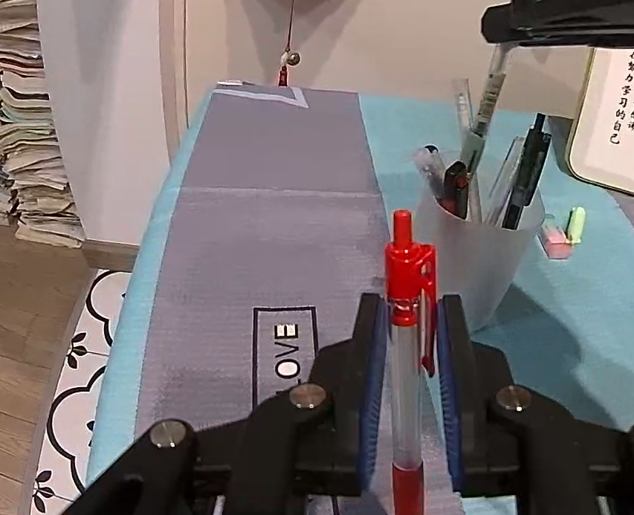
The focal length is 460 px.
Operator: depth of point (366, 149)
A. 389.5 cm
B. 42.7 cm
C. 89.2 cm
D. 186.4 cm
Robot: B.
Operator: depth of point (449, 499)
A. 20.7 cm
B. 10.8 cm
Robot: A.
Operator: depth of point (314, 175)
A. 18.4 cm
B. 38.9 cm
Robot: B.
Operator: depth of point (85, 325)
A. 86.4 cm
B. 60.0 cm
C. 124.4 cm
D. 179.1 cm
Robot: A.
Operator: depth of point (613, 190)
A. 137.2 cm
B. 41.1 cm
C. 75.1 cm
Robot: B.
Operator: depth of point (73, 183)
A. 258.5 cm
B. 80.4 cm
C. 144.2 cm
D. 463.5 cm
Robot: B.
